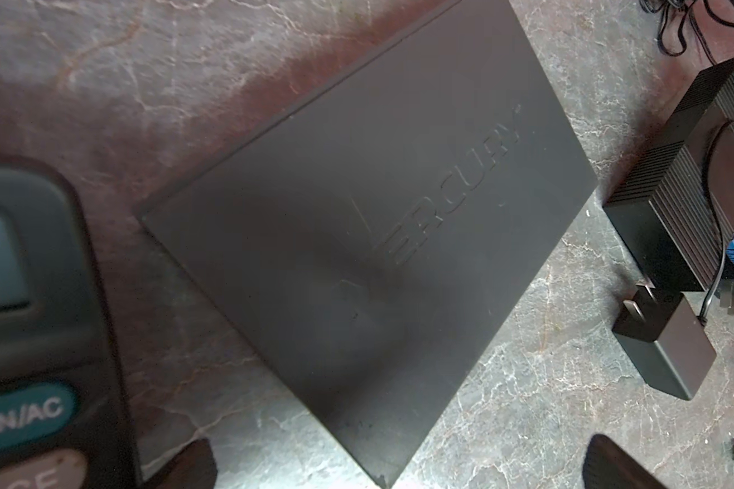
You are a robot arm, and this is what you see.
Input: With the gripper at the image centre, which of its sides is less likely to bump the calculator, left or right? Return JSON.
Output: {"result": "right"}
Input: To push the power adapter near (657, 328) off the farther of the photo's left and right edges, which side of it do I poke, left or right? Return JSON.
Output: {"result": "right"}
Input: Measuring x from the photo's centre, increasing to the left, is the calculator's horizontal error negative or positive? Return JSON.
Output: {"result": "positive"}
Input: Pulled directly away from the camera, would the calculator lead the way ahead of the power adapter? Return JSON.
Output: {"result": "no"}
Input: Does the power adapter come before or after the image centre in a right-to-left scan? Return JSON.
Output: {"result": "before"}
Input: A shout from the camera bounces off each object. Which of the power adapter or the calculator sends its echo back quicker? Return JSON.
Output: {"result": "the calculator"}
